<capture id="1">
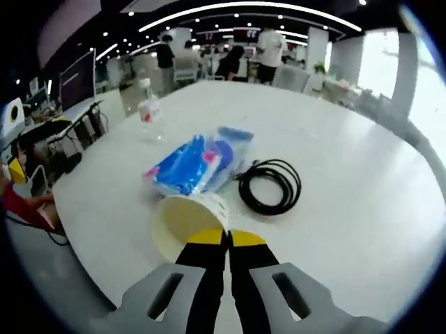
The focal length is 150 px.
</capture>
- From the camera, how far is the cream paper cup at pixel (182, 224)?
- 11.3 cm
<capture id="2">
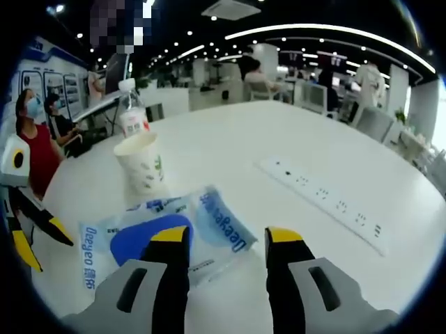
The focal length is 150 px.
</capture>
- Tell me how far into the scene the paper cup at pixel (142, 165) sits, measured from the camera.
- 17.0 cm
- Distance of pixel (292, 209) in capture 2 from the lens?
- 17.6 cm
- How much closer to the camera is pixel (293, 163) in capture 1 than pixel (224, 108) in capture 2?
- 32.0 cm
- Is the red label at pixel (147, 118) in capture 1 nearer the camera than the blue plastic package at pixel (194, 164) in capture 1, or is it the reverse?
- The blue plastic package
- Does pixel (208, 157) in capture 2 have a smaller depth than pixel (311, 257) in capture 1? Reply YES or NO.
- NO
